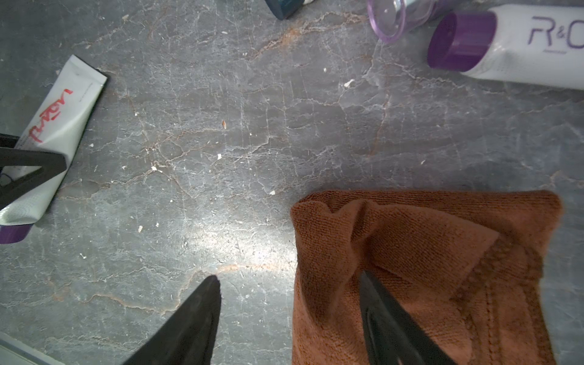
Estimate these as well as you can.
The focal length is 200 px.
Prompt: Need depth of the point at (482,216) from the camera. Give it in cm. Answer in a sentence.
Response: From where the picture was taken, the point at (482,216) is about 12 cm away.

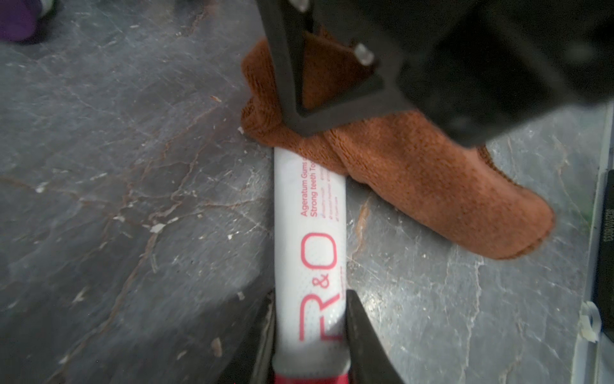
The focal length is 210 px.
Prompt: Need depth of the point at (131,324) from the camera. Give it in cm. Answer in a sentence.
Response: From where the picture was taken, the point at (131,324) is about 8 cm away.

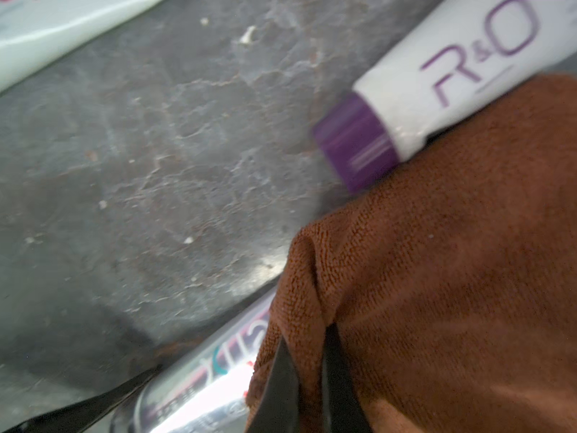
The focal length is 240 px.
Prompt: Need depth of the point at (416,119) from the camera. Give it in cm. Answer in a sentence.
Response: From where the picture was taken, the point at (416,119) is about 7 cm away.

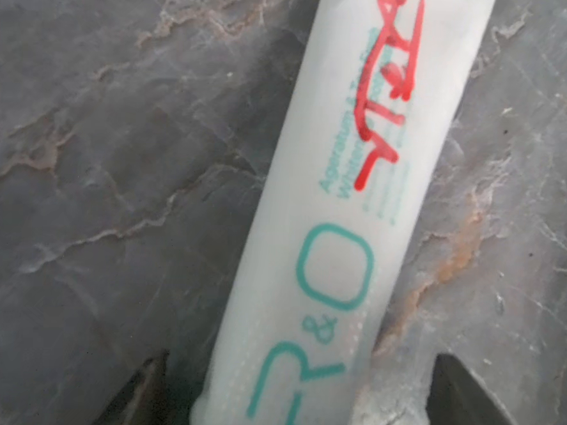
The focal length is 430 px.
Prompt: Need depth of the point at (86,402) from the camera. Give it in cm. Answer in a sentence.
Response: From where the picture was taken, the point at (86,402) is about 10 cm away.

